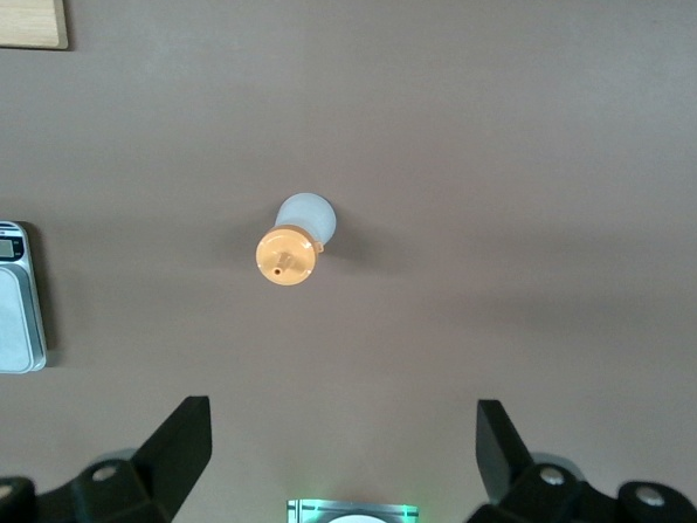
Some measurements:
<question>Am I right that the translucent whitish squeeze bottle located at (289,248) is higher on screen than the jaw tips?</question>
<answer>Yes.</answer>
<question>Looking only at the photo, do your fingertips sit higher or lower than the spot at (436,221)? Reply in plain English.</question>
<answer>In the photo, the fingertips appear lower than the spot at (436,221).</answer>
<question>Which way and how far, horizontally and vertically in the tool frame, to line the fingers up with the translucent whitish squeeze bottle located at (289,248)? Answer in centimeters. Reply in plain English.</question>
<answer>Aligning the claw with the translucent whitish squeeze bottle located at (289,248) in the end effector's frame takes 6 centimeters to the left and 3 centimeters up.</answer>
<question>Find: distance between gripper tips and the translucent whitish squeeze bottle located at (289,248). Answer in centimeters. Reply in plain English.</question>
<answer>Measured at the fingertips, my distance to the translucent whitish squeeze bottle located at (289,248) is 25 centimeters.</answer>
